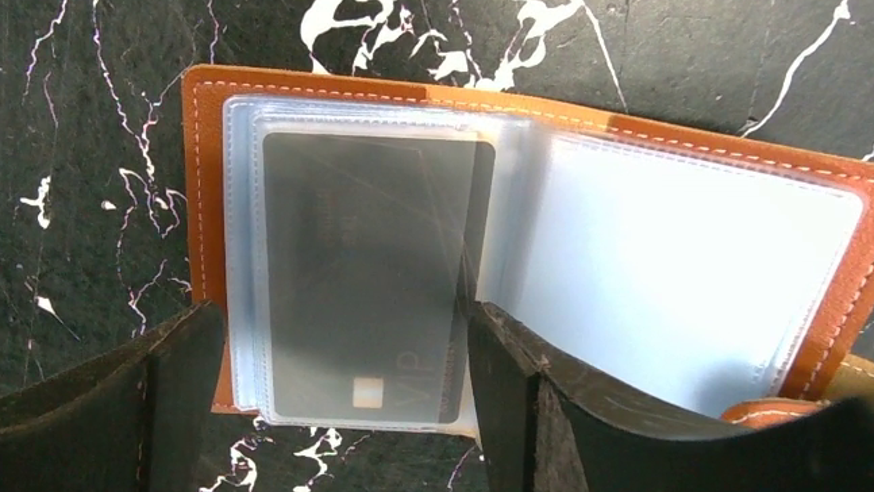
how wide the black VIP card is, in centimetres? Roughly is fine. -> About 5 cm, judging by the image.
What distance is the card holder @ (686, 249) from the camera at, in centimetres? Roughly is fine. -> Roughly 12 cm.
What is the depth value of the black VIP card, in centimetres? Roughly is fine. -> The camera is 14 cm from the black VIP card.
